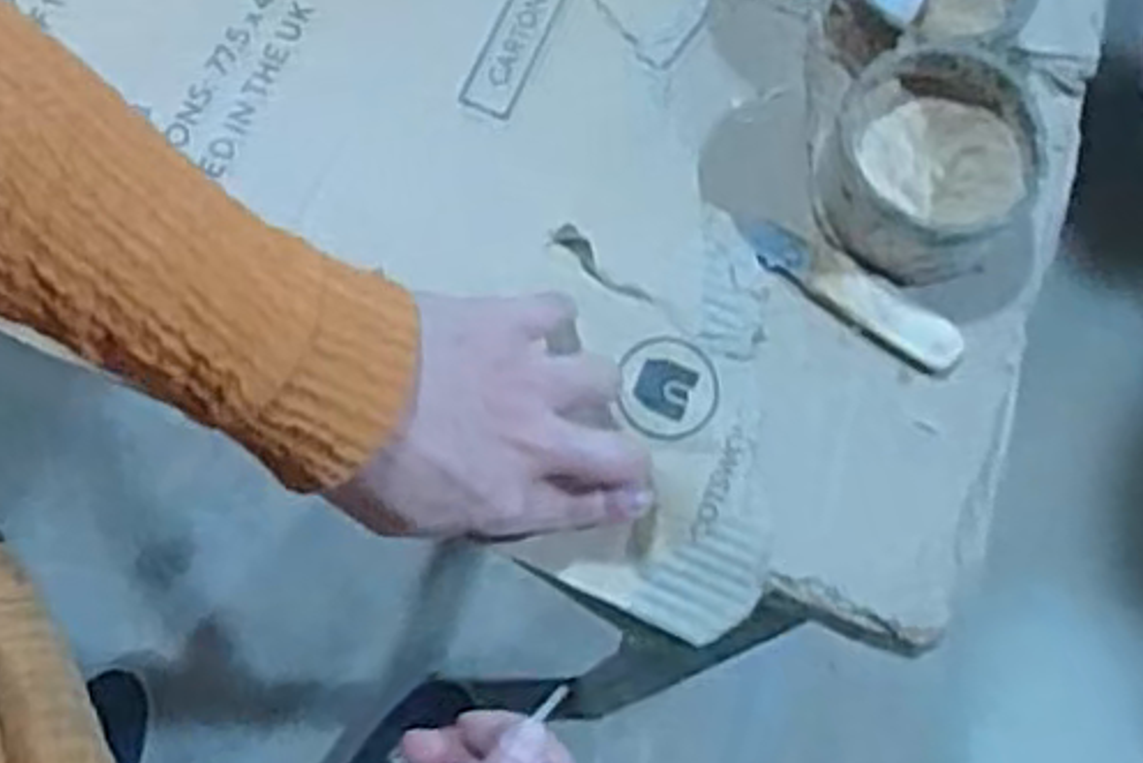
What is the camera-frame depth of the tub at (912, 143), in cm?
52.5
